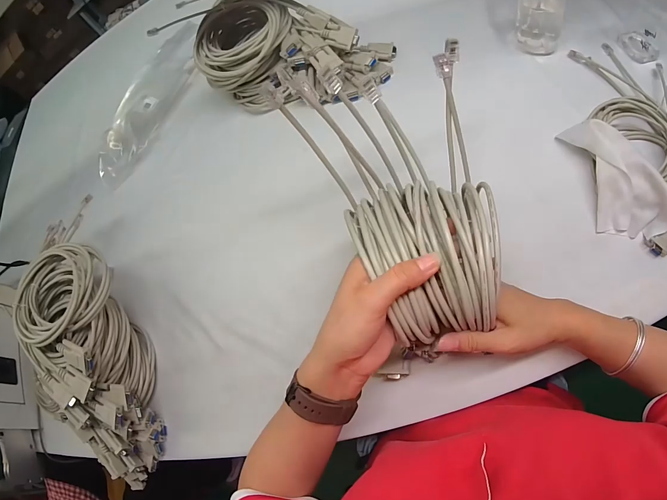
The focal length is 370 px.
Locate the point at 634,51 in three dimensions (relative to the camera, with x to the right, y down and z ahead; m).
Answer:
(0.465, -0.310, 0.362)

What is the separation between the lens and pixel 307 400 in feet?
0.895

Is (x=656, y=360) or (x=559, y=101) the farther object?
(x=559, y=101)

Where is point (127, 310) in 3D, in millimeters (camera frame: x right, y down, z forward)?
(-327, 97, 509)

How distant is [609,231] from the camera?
1.094ft

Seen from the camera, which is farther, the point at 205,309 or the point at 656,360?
the point at 205,309

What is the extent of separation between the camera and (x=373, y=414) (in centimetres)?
36.8

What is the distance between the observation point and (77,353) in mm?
335

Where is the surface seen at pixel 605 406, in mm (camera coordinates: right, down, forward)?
(687, 419, 687)

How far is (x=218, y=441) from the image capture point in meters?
0.406

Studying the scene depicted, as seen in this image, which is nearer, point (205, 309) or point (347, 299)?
point (347, 299)

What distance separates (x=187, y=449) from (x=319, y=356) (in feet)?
1.023

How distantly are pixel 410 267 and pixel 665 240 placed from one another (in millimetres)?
333

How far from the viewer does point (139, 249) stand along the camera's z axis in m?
0.544

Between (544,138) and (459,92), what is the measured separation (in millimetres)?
127

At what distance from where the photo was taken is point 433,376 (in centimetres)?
35.7

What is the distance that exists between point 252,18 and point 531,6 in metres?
0.447

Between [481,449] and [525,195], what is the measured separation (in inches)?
11.09

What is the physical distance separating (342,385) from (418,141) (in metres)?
0.326

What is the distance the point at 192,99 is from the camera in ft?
1.901

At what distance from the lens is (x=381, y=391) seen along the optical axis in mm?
370
